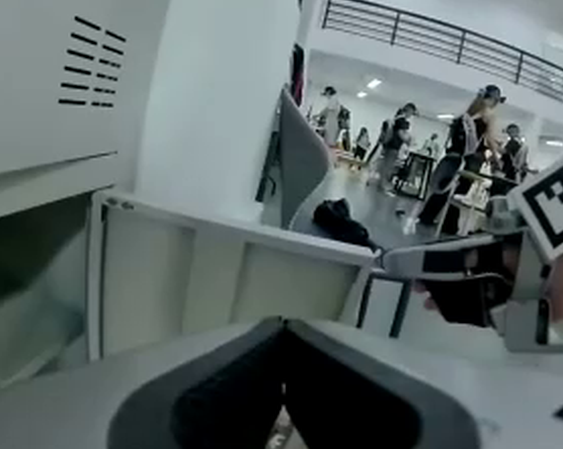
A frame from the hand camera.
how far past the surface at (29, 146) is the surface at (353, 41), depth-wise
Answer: ~548.1 centimeters
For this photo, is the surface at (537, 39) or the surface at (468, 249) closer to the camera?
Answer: the surface at (468, 249)
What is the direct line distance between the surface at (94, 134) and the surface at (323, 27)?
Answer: ~693.8 centimeters
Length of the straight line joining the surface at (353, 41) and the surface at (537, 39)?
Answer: ~399.8 centimeters
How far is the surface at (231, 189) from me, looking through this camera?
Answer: ~56.2 centimeters
